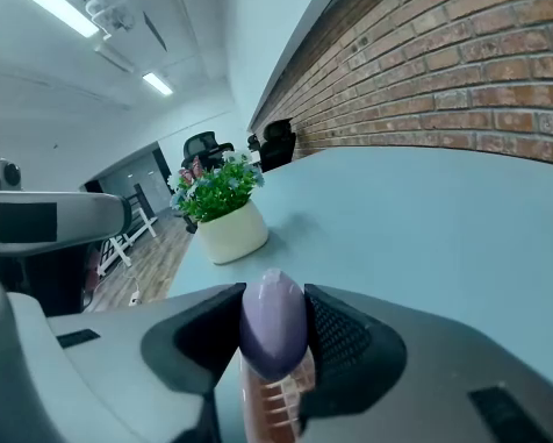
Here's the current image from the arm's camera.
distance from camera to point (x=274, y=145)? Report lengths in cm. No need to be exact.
139
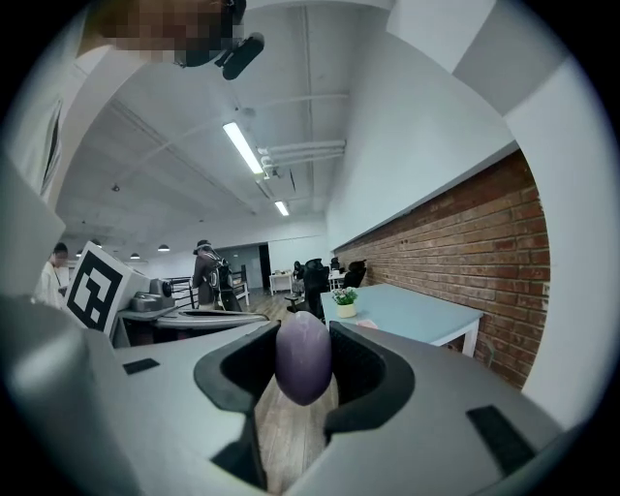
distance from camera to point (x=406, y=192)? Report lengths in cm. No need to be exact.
87
